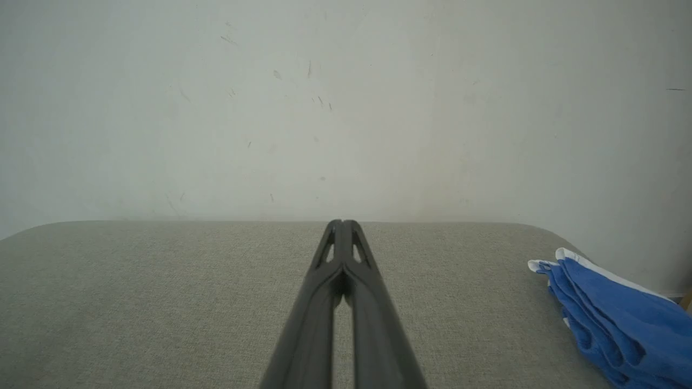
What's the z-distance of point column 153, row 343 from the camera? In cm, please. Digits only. 25.5
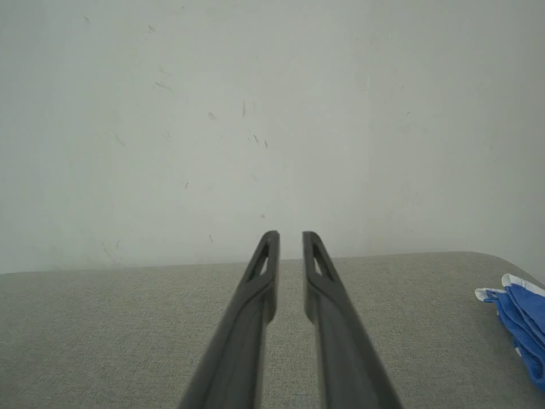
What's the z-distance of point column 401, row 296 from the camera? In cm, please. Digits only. 35.7
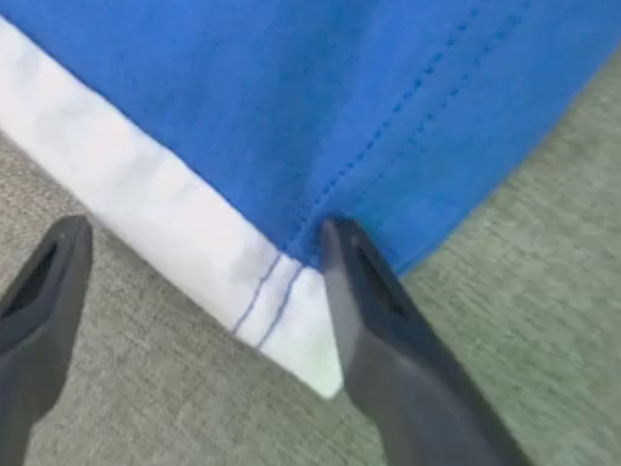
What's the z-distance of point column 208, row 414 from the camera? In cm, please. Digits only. 11.4
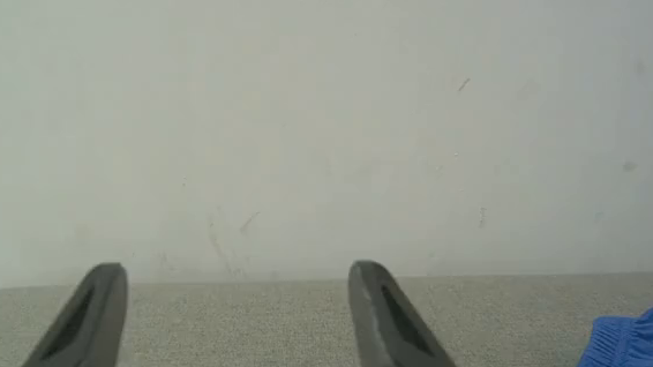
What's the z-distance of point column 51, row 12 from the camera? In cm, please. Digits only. 47.0
